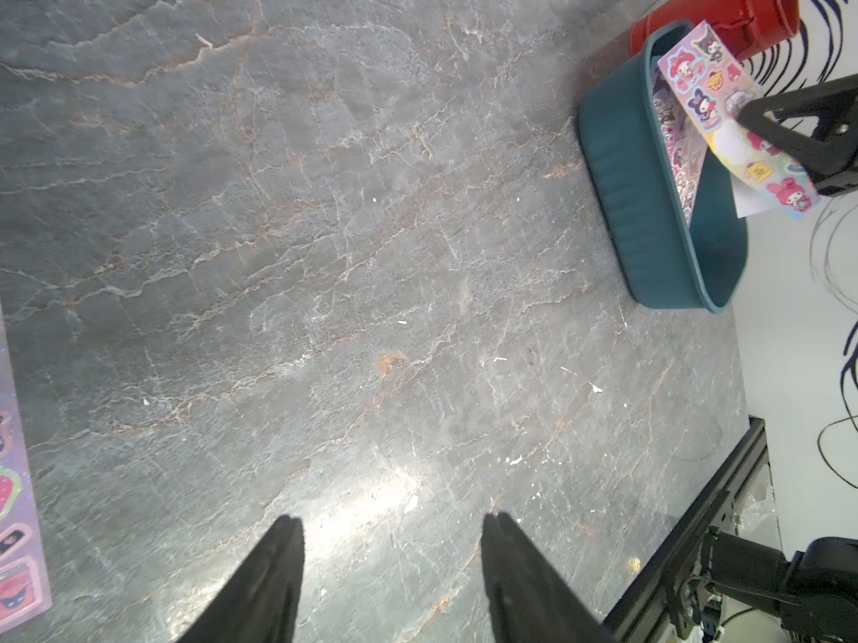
Q1. Determine the left-right offset of the dark teal storage box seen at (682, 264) from the fingertips. Round it.
A1. right 26 cm

Q2. What is the distance that the fingertips are from the sticker sheet seen at (711, 83)? Round it.
A2. 43 cm

Q3. In the direction the gripper is pointing, how far off is the dark teal storage box? Round it.
A3. 25 cm

